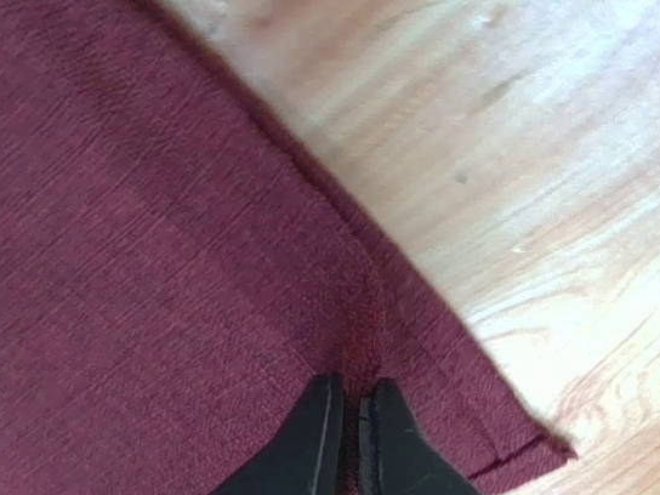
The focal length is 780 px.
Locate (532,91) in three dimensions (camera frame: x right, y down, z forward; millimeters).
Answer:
(34, -26, 131)

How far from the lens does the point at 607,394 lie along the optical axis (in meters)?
0.16

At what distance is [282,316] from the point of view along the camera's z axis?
0.505 feet

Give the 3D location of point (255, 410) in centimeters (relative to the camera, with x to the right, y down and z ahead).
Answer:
(-1.6, 3.5, 16.6)

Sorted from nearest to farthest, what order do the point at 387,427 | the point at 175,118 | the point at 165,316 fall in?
the point at 387,427
the point at 175,118
the point at 165,316

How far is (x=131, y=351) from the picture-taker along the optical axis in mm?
160

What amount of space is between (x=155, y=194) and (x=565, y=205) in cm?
7.4

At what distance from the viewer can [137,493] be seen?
0.18 meters

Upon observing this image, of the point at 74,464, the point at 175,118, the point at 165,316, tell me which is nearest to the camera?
the point at 175,118

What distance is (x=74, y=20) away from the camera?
0.419 feet

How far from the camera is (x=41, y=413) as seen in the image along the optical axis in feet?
0.55

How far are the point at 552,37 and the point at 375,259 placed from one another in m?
0.05

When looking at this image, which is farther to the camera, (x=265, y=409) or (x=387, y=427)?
(x=265, y=409)

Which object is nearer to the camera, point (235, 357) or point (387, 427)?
point (387, 427)

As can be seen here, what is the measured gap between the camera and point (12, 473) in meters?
0.18

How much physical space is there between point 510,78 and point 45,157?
8.1 cm

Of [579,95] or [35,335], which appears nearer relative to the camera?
[579,95]

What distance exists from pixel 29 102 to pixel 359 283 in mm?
66

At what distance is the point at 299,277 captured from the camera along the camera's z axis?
0.491ft

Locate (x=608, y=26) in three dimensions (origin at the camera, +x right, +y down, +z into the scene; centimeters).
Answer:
(4.4, -3.5, 12.5)

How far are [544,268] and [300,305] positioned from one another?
0.155ft

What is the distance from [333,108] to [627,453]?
10.3 cm

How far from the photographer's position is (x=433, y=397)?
0.16 meters
